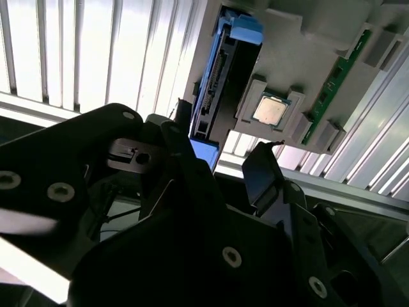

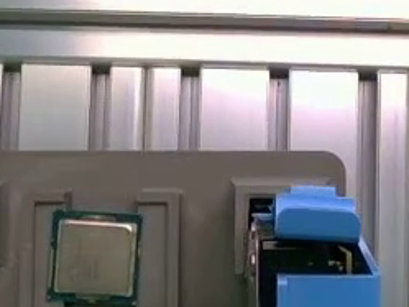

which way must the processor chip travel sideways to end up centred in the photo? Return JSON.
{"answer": "right"}
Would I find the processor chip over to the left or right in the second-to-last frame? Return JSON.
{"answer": "right"}
